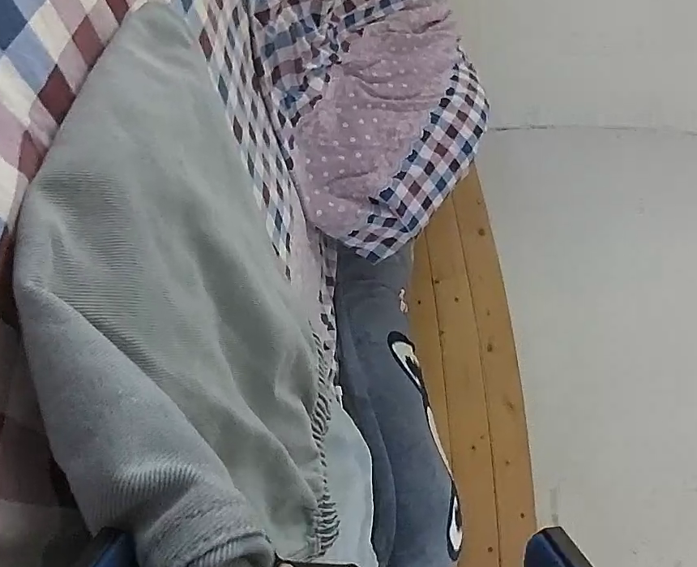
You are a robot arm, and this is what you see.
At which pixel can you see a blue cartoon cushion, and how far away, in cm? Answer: [403, 400], 89.8 cm
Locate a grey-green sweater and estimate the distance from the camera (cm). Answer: [160, 319], 17.0 cm
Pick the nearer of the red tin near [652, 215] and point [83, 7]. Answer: no red tin in this image
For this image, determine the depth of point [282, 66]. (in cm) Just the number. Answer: 63.3
